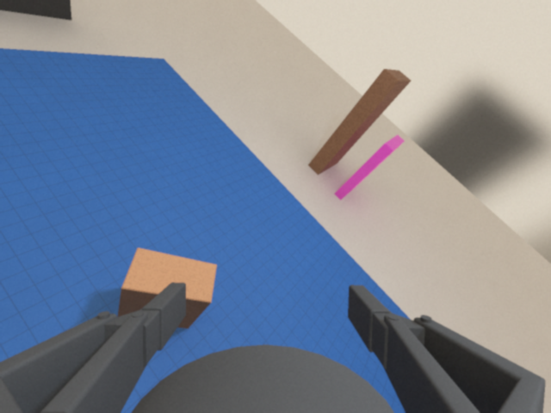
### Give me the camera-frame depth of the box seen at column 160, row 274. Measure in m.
0.22 m

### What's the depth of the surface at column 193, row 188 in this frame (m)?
0.41 m

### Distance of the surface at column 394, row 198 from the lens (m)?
2.48 m

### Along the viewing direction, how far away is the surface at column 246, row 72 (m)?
2.60 m

